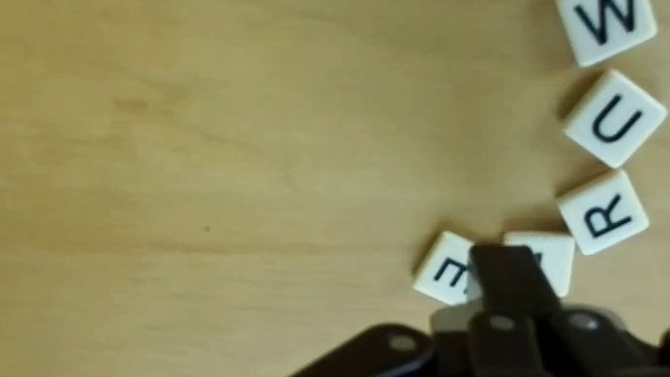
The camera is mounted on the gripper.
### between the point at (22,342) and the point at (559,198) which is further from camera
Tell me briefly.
It's the point at (22,342).

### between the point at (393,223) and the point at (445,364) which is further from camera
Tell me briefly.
It's the point at (393,223).

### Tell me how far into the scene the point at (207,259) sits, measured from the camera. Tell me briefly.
Estimated at 0.194 meters.

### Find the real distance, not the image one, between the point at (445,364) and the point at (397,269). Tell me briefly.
~0.071 meters

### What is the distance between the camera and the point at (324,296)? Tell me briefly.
Somewhere near 0.198 meters.

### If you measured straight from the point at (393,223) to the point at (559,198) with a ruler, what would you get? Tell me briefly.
It's about 0.043 meters.

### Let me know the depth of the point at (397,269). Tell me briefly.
It's about 0.193 meters away.

